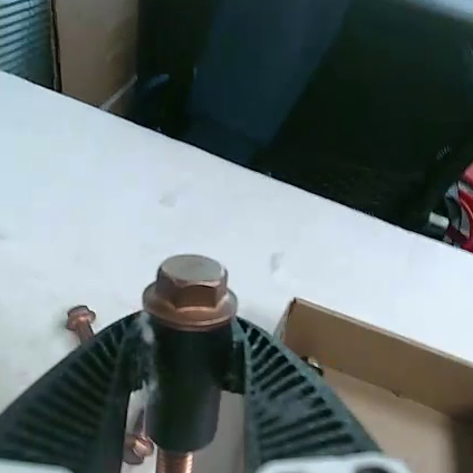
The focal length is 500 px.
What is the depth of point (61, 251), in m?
0.385
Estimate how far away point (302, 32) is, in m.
0.494
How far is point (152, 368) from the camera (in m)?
0.119
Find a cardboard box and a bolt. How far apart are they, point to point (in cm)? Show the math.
Cardboard box: at (440, 413), depth ~ 34.7 cm
Bolt: at (79, 316), depth ~ 32.6 cm
Gap in the image plane ~ 25.2 cm
Depth gap = 34.7 - 32.6 = 2.1 cm
Straight-line distance = sqrt(gap in the image plane**2 + depth gap**2) = sqrt(25.2**2 + 2.1**2) = 25.3 cm
